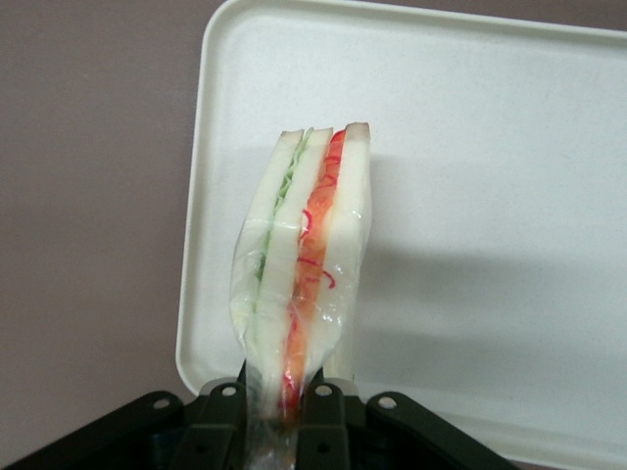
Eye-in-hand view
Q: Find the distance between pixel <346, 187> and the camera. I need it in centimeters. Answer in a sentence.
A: Pixel <346, 187> is at a depth of 16.7 cm.
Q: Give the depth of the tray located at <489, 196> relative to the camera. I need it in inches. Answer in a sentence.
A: The tray located at <489, 196> lies at roughly 9.2 in from the camera.
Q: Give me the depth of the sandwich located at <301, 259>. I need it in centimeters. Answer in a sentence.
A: Seen from the camera, the sandwich located at <301, 259> lies at a depth of 15.0 cm.
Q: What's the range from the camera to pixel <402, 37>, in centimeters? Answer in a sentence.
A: Pixel <402, 37> has a depth from the camera of 22.4 cm.
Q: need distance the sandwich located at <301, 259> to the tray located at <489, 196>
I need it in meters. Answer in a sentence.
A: Measured point to point, the sandwich located at <301, 259> and the tray located at <489, 196> are 0.146 m apart.
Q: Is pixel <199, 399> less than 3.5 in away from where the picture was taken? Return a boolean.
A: False
